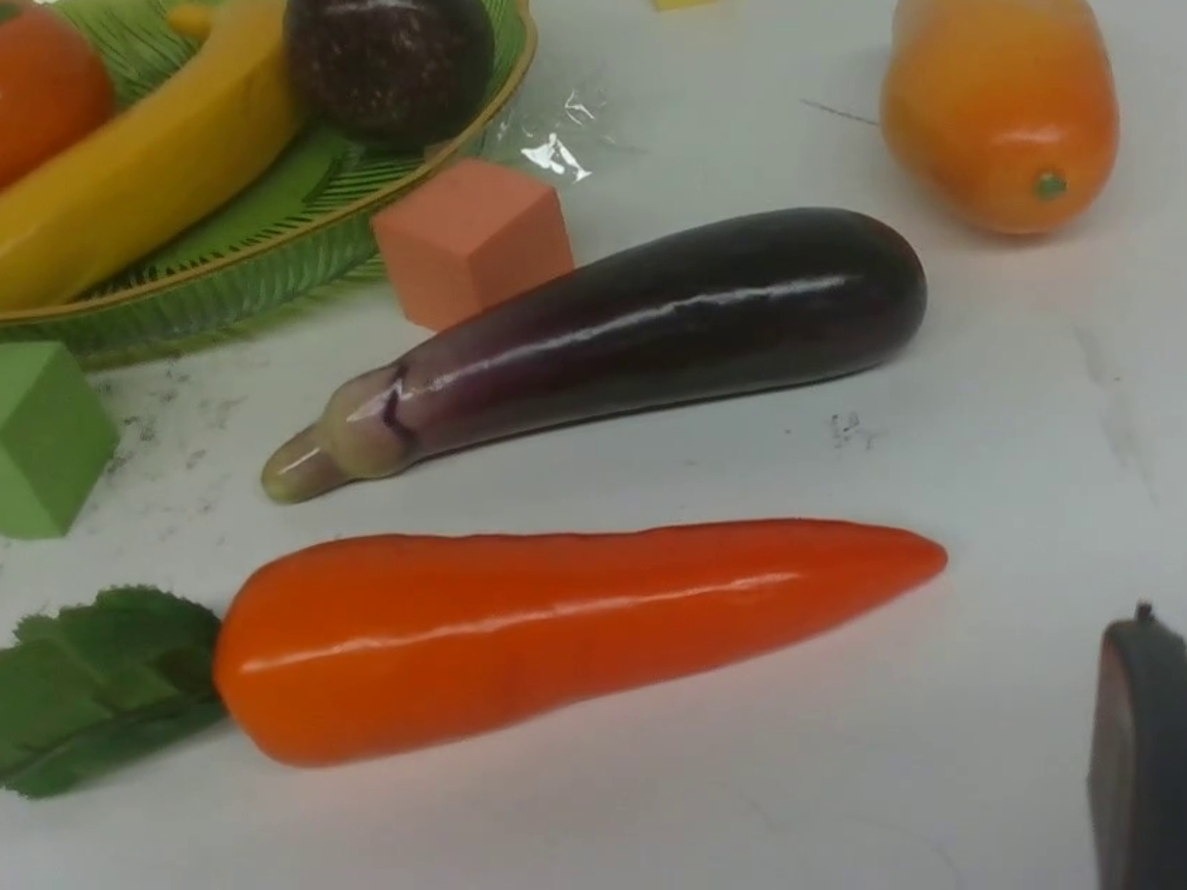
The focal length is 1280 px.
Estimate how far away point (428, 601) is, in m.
0.253
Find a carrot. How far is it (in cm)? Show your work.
Position in the image: (404, 640)
Opposite edges: (214, 673), (938, 544)
Span in the image = sqrt((938 - 214)**2 + (673 - 544)**2) = 735 px
Actual span ~ 14.9 cm
Distance = focal length * actual span / span in the image = 1280 * 14.9 / 735 = 25.9 cm
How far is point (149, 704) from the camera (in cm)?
24.9
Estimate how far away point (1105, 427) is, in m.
0.317
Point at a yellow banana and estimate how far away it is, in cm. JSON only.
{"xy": [178, 153], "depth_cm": 37.9}
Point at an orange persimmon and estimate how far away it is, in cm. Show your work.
Position in the image: (1001, 93)
Opposite edges: (882, 93), (1114, 93)
Span in the image = 1114 - 882 = 232 px
Actual span ~ 6.4 cm
Distance = focal length * actual span / span in the image = 1280 * 6.4 / 232 = 35.3 cm
